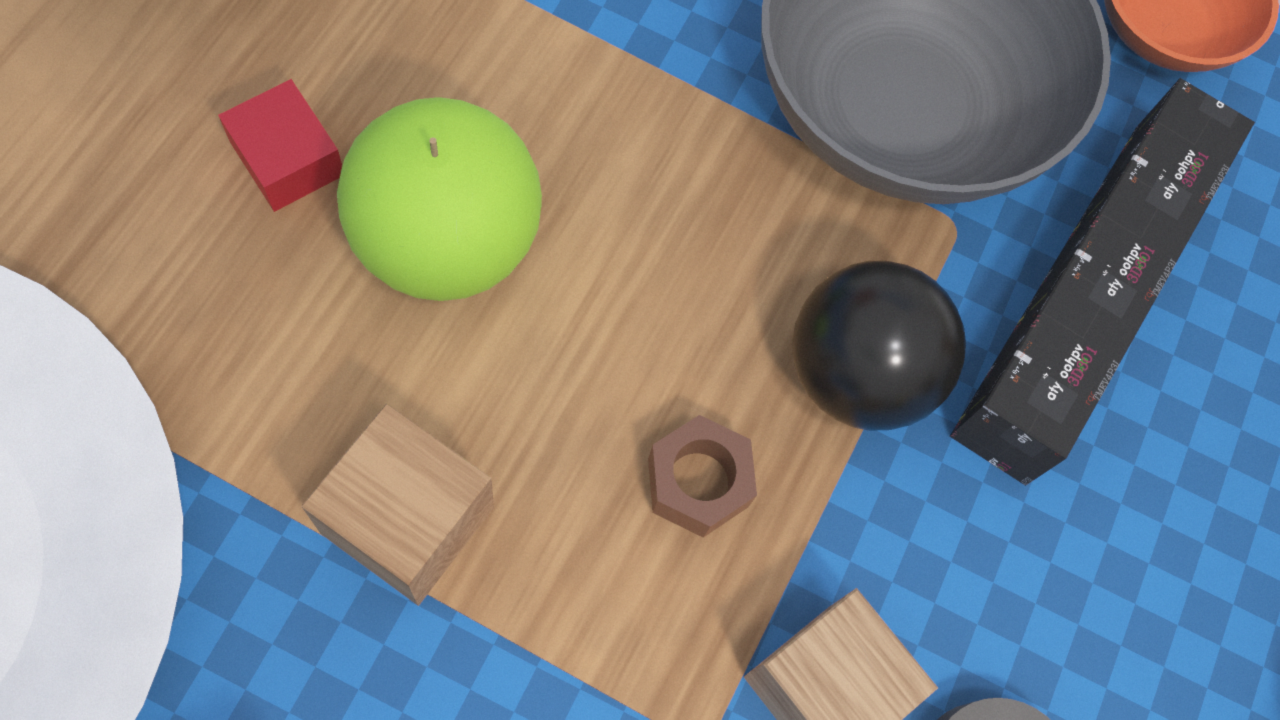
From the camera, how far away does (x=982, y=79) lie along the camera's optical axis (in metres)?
0.578

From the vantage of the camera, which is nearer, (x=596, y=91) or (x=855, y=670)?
(x=855, y=670)

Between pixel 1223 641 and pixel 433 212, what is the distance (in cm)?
35.2

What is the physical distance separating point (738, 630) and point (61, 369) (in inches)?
10.94

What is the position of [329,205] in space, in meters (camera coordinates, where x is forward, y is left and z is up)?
(0.534, 0.131, 0.065)

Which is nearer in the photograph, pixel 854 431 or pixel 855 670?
pixel 855 670

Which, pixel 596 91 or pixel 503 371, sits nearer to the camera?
pixel 503 371

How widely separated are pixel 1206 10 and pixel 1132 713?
0.333 metres

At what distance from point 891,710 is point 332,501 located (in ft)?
0.683

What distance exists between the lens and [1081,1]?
1.780ft

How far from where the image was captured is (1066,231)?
1.848 ft

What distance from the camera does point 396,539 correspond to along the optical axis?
44.2 cm

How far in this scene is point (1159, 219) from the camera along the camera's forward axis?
519mm

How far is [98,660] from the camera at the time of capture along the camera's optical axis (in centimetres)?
45.3

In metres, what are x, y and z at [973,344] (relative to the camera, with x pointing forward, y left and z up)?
(0.541, -0.142, 0.007)

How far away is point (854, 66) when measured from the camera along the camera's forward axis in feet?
1.889

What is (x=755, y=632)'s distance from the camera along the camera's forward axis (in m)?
0.489

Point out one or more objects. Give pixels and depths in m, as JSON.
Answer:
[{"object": "cube", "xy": [401, 503], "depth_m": 0.446}, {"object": "box", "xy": [1102, 285], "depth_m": 0.507}]
